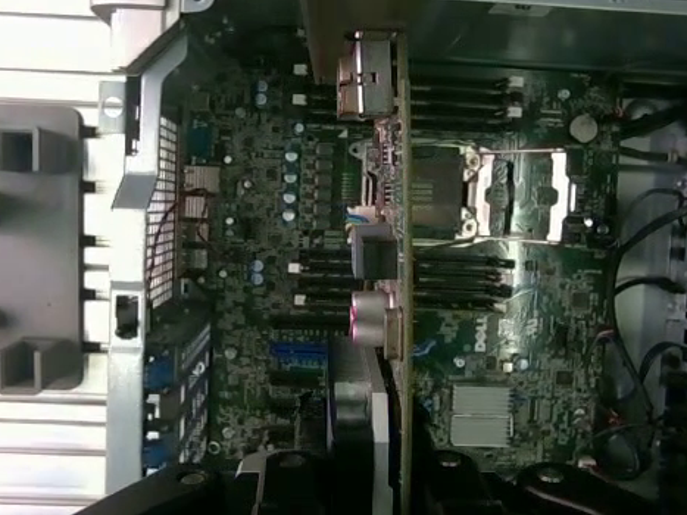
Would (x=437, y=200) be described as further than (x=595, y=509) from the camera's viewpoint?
Yes

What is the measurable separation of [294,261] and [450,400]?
152mm

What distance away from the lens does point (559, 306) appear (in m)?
0.422

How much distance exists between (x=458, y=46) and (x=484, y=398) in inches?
9.57

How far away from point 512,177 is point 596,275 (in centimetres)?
9.6

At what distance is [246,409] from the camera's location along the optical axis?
0.420 m

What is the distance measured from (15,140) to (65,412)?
202mm

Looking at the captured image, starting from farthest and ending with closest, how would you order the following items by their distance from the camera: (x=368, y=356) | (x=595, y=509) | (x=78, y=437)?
(x=78, y=437) → (x=368, y=356) → (x=595, y=509)

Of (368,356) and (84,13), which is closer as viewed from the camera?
(368,356)

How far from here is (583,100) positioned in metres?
0.409

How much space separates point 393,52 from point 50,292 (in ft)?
1.244

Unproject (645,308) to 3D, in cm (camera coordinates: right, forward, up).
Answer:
(22.7, 43.7, -3.8)

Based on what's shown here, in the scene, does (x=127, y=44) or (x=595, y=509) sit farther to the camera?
(x=127, y=44)

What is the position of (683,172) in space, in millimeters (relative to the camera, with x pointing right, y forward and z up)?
(253, 429, 63)

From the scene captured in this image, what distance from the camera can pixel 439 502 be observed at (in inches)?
3.73

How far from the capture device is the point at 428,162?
0.406 metres

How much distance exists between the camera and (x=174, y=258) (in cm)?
37.0

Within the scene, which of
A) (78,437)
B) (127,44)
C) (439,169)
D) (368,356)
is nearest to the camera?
(368,356)

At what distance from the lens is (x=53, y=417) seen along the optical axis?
0.433 m

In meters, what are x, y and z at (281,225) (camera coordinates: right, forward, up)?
(-0.044, 0.408, 0.023)

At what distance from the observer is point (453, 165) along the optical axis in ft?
1.334

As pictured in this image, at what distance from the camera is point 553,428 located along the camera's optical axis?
430 mm

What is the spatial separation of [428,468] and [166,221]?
0.875 ft
